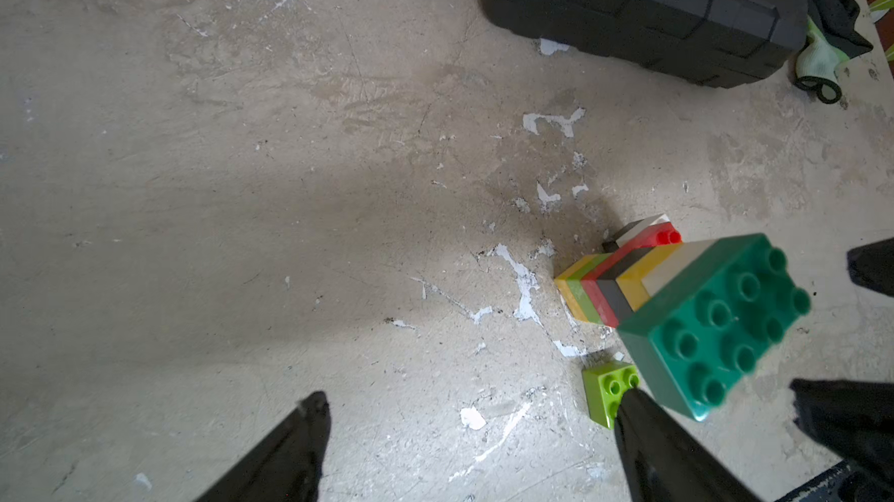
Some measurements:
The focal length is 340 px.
Seen from the wrist camera, the loose lime green brick at <605, 392> is offset from the fingertips by 8.2 centimeters to the right.
Right now, the giraffe at <605, 288> is 11.0 centimeters from the gripper tips.
